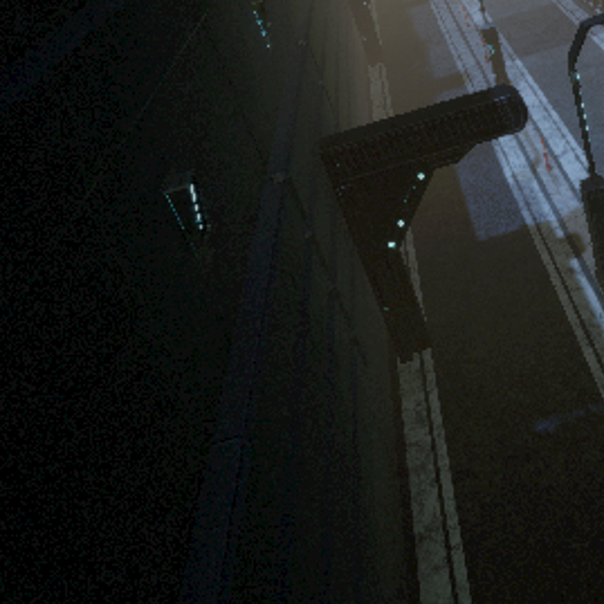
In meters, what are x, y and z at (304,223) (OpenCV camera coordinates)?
(0.05, -1.08, 9.76)

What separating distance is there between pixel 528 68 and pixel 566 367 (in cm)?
1444

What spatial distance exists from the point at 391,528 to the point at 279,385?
16.7 ft

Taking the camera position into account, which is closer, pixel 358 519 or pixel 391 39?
pixel 358 519

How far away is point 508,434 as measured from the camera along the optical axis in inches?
494

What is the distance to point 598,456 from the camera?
453 inches

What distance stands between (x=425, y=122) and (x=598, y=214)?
13.0ft

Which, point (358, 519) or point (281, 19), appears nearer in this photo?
point (358, 519)

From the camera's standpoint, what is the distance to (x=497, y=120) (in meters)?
11.6

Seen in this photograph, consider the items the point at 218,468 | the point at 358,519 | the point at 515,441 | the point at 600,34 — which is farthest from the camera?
the point at 600,34

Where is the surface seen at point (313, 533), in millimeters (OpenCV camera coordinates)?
(171, 1955, 7061)

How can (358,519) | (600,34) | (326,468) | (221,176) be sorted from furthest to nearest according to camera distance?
(600,34) > (358,519) > (326,468) > (221,176)

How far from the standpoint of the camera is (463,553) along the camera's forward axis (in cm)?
1138

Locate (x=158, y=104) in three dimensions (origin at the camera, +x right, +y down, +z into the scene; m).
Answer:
(-1.24, -1.75, 6.42)

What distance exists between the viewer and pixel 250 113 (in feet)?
30.7

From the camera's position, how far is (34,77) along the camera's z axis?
13.9 ft

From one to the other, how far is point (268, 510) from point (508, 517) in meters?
6.52

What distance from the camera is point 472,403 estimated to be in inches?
527

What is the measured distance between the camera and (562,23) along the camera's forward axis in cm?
2583

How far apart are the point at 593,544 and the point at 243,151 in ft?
24.1

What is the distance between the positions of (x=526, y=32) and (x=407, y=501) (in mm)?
20797

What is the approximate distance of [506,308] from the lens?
1484 cm

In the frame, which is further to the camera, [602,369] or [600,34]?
[600,34]
